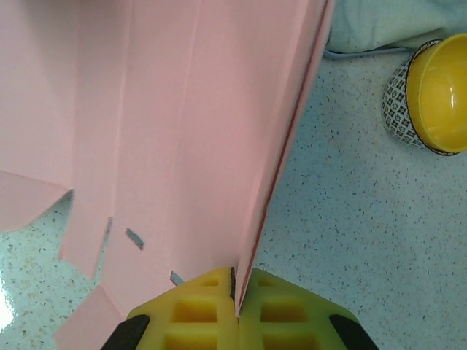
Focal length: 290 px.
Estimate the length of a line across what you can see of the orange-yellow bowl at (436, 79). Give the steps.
Real span: about 9.6 cm
Edges: (436, 44), (436, 149)
Span in pixels = 149 - 44 = 105 px
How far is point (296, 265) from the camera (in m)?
0.299
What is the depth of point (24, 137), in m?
0.176
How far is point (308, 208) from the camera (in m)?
0.304
